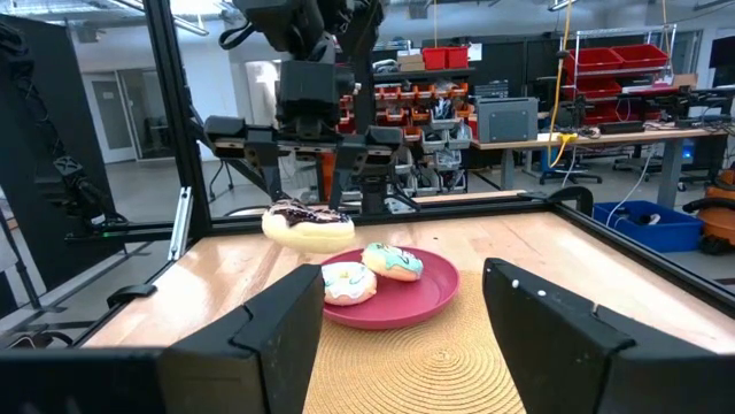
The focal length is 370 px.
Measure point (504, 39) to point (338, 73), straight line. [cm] Roughly 381.5 cm.
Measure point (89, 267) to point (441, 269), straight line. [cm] Roughly 334.3 cm.
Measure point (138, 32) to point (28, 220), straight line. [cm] Roughly 288.0 cm.
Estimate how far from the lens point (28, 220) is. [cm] That's 250.4 cm.
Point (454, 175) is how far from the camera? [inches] 86.6 in from the camera.
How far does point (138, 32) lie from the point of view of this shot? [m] Approximately 4.366 m.
